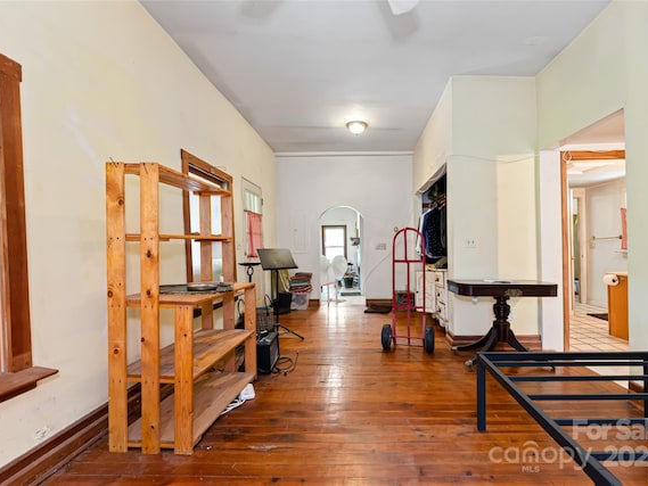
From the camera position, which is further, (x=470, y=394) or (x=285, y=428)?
(x=470, y=394)

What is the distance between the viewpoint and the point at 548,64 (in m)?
3.31

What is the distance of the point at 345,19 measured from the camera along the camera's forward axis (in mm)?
2578

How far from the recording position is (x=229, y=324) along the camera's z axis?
2.78 meters

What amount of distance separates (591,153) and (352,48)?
10.3ft

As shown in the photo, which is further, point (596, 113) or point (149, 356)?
point (596, 113)

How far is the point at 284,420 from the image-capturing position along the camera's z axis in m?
2.17

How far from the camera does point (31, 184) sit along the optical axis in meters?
1.57

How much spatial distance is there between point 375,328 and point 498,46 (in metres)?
3.67

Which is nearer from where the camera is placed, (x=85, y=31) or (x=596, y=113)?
(x=85, y=31)

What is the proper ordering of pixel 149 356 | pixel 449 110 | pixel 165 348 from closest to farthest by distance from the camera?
pixel 149 356, pixel 165 348, pixel 449 110

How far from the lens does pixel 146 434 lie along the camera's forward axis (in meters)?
1.81

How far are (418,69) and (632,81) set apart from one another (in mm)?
1813

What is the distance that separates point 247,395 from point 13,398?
1414 millimetres

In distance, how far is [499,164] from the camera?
3598 millimetres

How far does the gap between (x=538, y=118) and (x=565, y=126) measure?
1.82 feet

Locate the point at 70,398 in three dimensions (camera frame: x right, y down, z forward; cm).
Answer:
(-142, 88, 177)

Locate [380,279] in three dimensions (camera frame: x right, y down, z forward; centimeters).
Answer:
(119, 76, 649)

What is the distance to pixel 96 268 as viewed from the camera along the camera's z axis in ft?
6.38

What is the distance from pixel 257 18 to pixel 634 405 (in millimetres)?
4172

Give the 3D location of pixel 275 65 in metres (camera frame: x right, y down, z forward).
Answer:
(-0.51, -1.86, 3.28)

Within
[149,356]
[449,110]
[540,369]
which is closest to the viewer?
[149,356]

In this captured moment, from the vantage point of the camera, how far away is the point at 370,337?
13.6 feet
